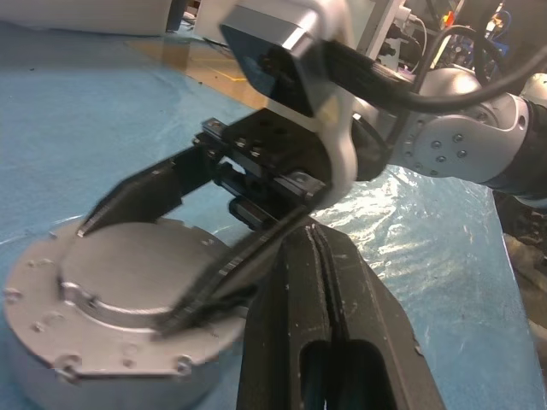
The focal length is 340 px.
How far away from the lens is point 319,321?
6.0 cm

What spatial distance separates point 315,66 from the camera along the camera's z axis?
113 millimetres

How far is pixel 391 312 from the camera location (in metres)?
0.066

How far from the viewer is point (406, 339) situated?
2.43 inches

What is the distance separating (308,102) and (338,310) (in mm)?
83

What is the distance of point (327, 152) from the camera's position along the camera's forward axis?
14.8 centimetres

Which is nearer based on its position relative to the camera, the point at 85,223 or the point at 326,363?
the point at 326,363

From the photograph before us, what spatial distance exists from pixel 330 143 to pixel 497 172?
135 mm

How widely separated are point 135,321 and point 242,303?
34 mm

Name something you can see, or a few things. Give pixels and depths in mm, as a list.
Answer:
- motor housing (50, 341): 94 mm

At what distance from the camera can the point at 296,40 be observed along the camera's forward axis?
0.346 ft

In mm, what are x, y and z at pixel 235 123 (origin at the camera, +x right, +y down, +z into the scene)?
(-18, -39, 157)

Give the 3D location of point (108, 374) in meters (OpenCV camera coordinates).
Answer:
(-0.046, 0.046, 0.092)

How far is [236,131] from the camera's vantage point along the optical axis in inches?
6.05

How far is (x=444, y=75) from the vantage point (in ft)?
0.591

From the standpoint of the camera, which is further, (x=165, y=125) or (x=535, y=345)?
(x=165, y=125)

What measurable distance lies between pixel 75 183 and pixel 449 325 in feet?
0.905

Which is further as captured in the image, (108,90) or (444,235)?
(108,90)
